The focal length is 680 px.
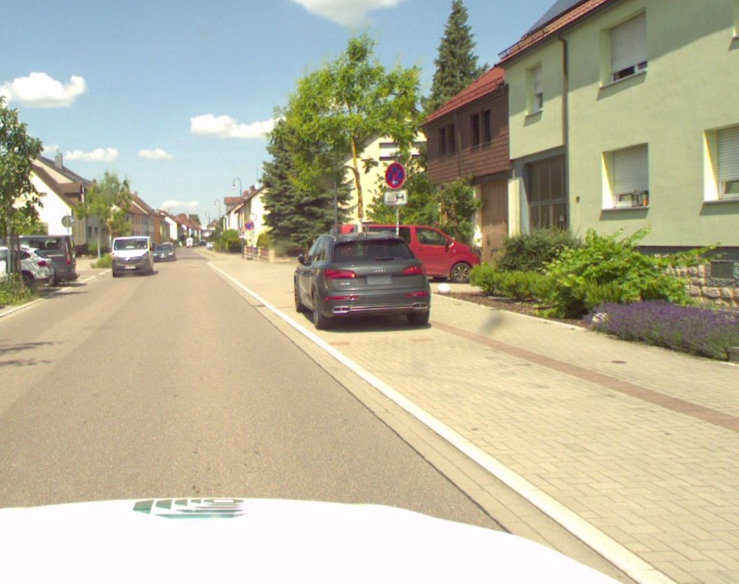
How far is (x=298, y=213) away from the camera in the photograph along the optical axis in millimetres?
45436

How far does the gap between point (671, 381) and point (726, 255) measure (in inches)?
318

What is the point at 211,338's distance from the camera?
1067 cm

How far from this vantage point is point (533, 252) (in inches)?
673

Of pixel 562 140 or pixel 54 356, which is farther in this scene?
pixel 562 140

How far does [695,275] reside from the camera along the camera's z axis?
15.9 m

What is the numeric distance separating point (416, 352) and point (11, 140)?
14253 mm

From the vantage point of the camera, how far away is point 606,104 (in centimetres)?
1828

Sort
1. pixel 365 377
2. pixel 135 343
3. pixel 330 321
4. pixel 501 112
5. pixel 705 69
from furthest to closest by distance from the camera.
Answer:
pixel 501 112
pixel 705 69
pixel 330 321
pixel 135 343
pixel 365 377

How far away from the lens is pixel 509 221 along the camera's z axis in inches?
946

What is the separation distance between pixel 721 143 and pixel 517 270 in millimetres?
4443

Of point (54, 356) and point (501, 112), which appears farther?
point (501, 112)

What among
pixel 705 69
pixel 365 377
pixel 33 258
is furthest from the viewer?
pixel 33 258

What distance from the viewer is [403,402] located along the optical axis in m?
6.75

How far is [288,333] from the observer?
37.8ft

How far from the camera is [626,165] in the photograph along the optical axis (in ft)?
59.6

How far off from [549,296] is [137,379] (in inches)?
352

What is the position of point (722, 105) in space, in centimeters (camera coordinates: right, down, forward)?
(625, -350, 1485)

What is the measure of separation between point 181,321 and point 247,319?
1.29 m

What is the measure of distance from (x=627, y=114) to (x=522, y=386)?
11.9 metres

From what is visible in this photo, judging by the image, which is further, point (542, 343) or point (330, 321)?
point (330, 321)

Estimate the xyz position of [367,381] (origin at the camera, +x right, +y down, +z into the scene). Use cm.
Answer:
(-11, 95, 778)

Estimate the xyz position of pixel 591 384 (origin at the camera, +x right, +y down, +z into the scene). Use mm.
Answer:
(2032, 873, 7695)
